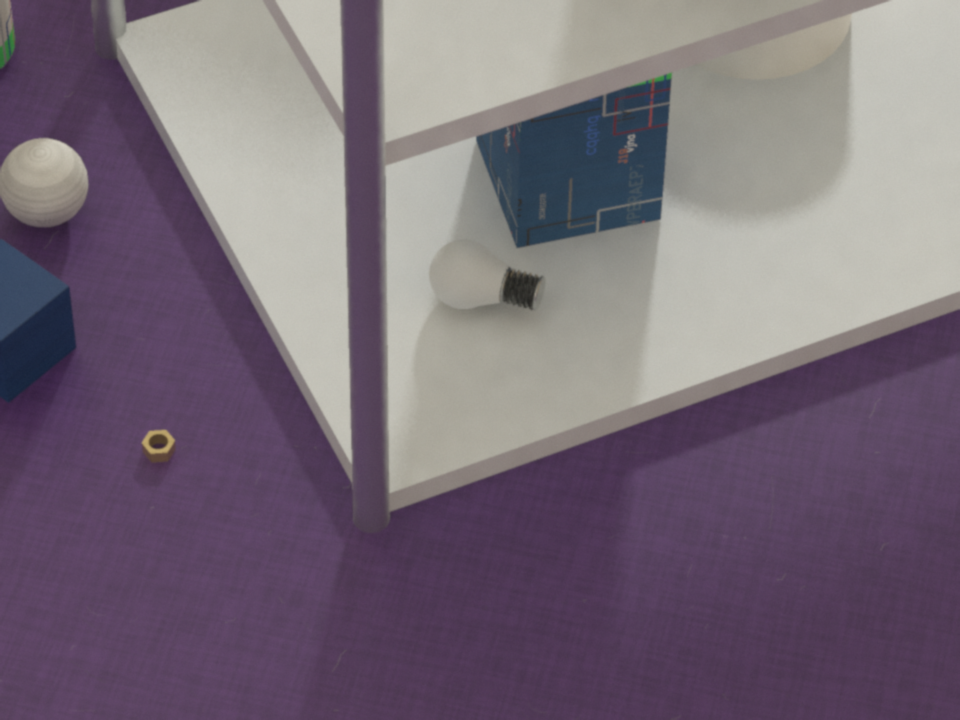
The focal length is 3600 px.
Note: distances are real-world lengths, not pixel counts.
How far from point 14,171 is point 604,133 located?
27.5cm

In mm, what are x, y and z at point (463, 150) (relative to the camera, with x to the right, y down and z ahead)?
(-8, -99, 1708)

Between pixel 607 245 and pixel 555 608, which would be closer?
pixel 555 608

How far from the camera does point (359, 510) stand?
1568 millimetres

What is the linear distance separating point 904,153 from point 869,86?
46 mm

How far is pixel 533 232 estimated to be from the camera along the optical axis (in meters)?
1.662

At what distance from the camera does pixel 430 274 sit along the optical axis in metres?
1.632

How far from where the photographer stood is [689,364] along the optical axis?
1.625 m

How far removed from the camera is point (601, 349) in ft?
5.347

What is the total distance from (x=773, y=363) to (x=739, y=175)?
0.112 m

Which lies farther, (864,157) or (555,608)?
(864,157)

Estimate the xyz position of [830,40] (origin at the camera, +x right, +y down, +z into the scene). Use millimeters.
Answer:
(170, -155, 1742)

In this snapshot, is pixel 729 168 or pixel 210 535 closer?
pixel 210 535

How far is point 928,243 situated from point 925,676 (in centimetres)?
23.6

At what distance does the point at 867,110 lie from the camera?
172.8 cm

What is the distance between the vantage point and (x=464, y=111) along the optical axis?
1415mm

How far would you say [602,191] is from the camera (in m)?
1.653
